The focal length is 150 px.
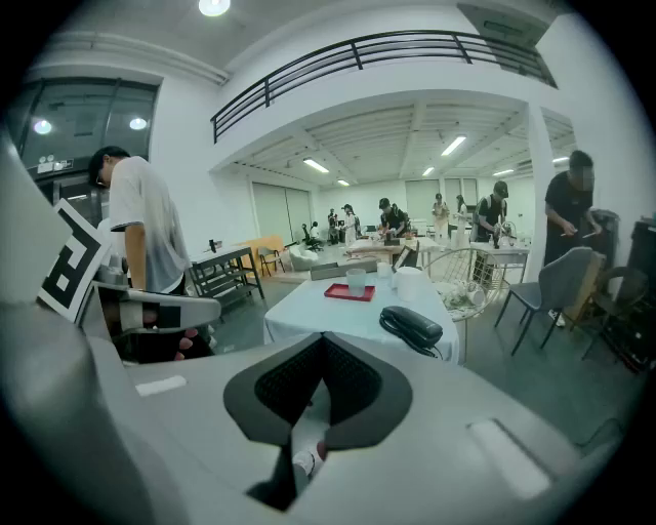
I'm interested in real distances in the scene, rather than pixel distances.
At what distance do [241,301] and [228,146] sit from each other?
2.681 metres

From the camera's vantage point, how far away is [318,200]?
5629mm

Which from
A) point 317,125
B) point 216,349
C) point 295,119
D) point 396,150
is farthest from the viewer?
point 396,150

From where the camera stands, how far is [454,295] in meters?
0.662

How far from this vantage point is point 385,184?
4.946m

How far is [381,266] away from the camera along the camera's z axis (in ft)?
2.366

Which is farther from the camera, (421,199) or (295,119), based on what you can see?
(421,199)

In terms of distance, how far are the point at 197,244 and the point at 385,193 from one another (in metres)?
5.601

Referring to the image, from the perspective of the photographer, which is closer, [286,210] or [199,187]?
[199,187]

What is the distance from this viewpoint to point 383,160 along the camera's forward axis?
12.280ft

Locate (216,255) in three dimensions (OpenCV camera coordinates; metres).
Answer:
(-1.239, -0.042, 1.519)

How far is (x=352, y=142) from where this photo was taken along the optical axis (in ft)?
9.077

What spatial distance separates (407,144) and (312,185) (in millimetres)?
3685

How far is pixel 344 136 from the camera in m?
2.550

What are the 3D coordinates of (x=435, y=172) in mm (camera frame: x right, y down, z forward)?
(3616, -2927, 4208)

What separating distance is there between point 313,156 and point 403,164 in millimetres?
2502

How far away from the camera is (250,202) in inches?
142.78

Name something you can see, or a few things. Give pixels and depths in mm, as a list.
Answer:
- tray [343,293]: 632 mm
